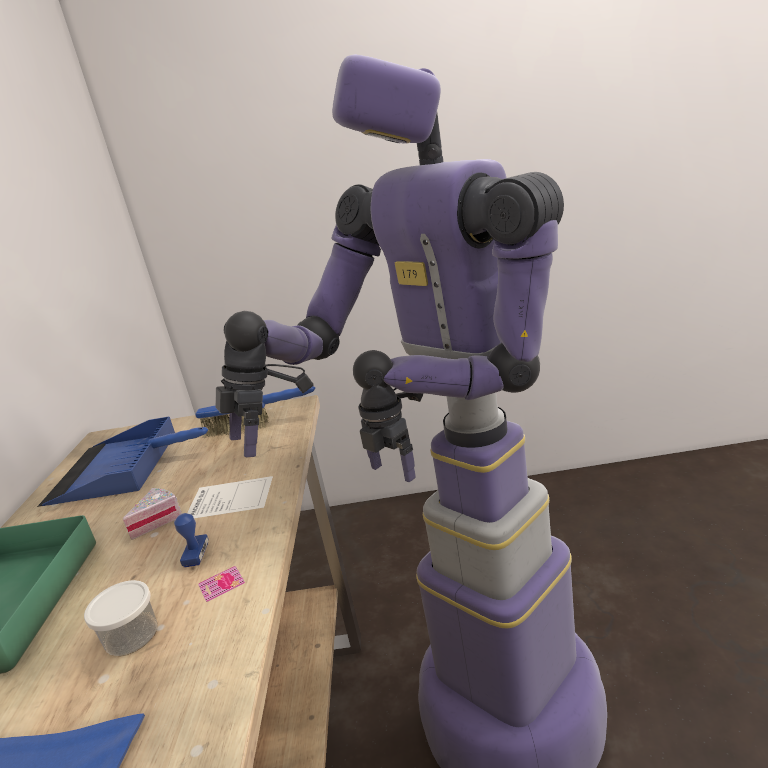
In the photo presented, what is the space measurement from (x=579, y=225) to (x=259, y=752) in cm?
178.6

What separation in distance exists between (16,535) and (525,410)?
5.719 ft

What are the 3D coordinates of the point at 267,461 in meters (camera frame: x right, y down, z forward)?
(-0.239, 0.159, 1.229)

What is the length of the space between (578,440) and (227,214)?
5.112 ft

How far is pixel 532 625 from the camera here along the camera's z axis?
1178mm

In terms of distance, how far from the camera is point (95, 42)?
180.3 cm

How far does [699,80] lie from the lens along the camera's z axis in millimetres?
1874

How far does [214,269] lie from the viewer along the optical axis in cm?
207.8

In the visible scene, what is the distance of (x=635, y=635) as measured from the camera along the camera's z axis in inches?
64.78

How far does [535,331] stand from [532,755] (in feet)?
2.958

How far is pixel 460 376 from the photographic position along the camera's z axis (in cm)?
92.1

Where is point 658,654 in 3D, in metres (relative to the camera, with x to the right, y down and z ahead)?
(0.723, 0.712, 1.579)

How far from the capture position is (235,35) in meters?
1.802

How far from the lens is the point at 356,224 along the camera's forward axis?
104.0 cm

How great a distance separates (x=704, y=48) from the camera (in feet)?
6.033

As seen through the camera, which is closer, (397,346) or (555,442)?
(397,346)

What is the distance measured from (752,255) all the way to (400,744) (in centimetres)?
192.8

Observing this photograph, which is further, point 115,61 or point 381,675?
point 115,61

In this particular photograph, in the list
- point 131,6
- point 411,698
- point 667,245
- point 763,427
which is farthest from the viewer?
point 763,427

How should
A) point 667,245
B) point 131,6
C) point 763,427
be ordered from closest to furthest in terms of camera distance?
1. point 131,6
2. point 667,245
3. point 763,427

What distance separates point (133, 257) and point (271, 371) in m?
1.281

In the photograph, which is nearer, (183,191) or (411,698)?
(411,698)

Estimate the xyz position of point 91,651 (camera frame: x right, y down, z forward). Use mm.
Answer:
(-400, 366, 819)
